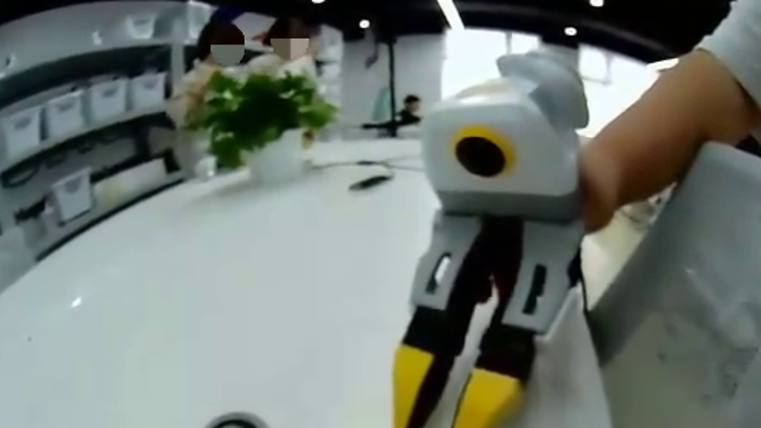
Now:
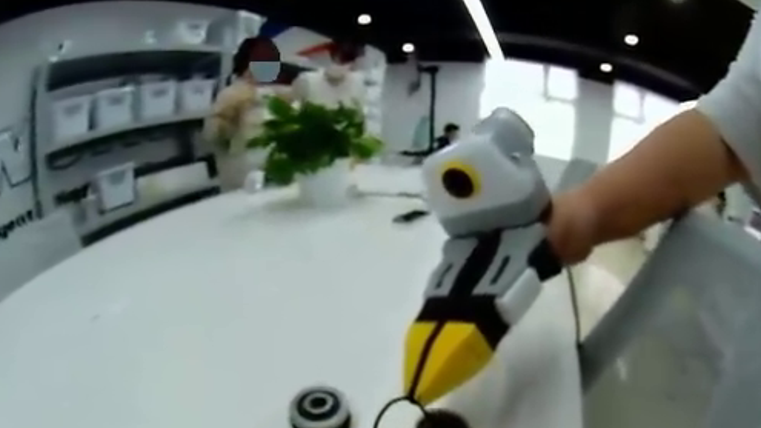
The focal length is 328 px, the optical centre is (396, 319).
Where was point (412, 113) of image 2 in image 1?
[372, 87]
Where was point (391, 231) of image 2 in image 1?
[349, 200]
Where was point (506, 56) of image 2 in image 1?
[466, 25]
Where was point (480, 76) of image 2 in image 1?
[440, 46]
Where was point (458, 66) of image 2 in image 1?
[418, 39]
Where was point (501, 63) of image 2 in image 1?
[462, 33]
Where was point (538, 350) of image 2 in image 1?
hidden
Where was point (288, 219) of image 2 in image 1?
[235, 201]
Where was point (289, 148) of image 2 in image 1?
[235, 126]
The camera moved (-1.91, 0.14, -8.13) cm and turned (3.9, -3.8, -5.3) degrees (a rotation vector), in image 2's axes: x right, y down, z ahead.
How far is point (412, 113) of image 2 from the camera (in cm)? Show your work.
Match in image 1: (372, 87)
Lens distortion: too large to triangulate
Depth by eye ≈ 405.8 cm
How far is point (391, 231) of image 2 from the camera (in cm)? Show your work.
Match in image 1: (349, 200)
Lens distortion: small
Without the rotation = (349, 200) rotated by (-3.9, 3.8, 5.3) degrees = (382, 223)
Shift in x = 382 − 391 = -9 px, too small to triangulate
Depth by eye ≈ 61.4 cm
